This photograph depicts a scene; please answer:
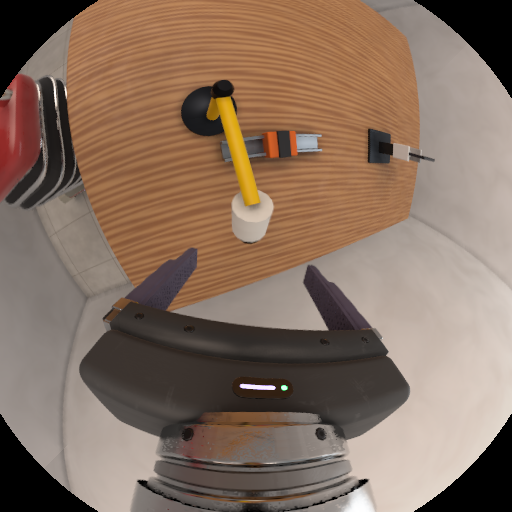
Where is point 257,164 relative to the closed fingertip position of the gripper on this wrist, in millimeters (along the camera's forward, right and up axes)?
(187, 8, 230)

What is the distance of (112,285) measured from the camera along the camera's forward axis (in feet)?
3.806

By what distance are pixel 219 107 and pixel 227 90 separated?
0.092ft

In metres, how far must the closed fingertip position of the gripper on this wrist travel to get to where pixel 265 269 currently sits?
0.375

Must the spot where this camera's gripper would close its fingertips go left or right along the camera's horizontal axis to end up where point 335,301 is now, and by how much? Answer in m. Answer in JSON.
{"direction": "right", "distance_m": 0.067}

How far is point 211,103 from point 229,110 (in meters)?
0.066

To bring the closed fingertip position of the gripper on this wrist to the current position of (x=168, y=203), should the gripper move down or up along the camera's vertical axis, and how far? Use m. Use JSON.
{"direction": "up", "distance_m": 0.130}

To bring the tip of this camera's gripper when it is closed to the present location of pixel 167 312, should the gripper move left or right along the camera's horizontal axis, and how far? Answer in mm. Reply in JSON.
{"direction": "left", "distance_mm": 35}

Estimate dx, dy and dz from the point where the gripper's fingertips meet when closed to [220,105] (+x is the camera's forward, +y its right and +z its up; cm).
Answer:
(-2.2, -4.4, 22.0)

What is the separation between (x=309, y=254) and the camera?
0.623 meters

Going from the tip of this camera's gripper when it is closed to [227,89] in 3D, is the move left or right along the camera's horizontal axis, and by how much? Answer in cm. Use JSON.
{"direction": "left", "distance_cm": 3.4}

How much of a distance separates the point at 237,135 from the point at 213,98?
0.268 ft

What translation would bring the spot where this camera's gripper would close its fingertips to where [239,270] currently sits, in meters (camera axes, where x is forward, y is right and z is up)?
(0.334, -0.045, -0.032)

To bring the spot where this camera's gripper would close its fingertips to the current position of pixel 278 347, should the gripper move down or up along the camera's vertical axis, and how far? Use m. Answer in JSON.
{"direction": "down", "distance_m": 0.024}

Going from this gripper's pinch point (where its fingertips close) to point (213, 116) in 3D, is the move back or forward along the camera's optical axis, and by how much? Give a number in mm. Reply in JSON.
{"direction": "forward", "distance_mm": 51}

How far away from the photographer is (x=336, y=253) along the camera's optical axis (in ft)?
3.952

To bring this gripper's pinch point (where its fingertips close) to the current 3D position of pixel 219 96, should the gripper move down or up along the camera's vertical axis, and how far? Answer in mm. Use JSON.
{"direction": "up", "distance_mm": 232}

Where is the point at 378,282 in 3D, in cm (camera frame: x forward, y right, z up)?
(92.3, 74.8, -16.2)

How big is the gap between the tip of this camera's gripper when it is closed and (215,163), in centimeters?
27.8

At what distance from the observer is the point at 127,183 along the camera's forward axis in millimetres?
301
